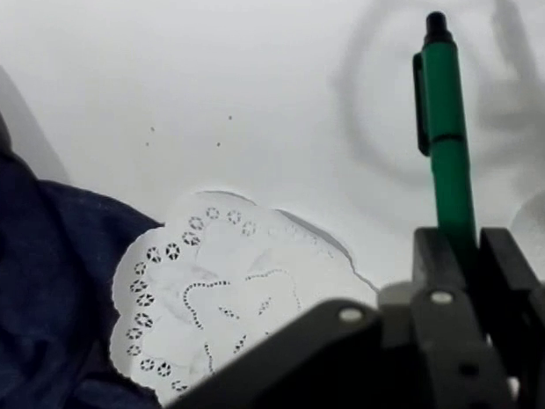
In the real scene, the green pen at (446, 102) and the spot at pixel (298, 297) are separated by 0.366 m, point to point.
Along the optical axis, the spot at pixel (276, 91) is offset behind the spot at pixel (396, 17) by 0.059 m.
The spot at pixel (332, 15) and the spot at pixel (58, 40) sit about 0.213 m from each other.
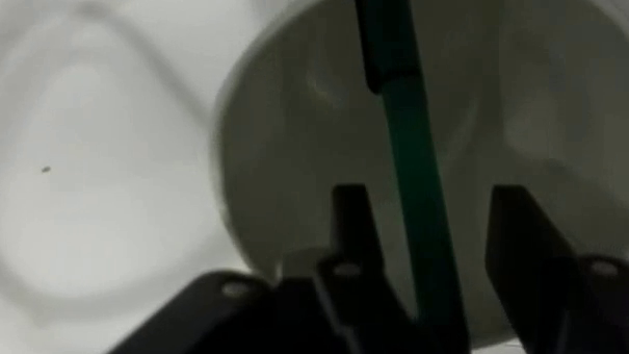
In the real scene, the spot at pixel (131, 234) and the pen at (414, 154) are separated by 0.138 m, point to point.
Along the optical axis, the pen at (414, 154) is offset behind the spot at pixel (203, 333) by 0.068 m.
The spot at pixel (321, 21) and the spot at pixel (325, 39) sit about 0.006 m from each other.
